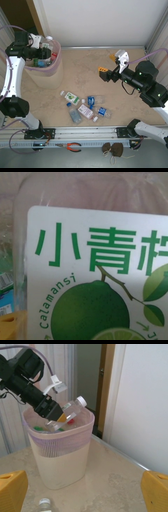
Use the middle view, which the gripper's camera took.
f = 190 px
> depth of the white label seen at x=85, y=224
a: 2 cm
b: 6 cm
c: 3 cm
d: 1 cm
b
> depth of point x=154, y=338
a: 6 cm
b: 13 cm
a
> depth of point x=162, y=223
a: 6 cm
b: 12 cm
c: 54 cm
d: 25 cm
a
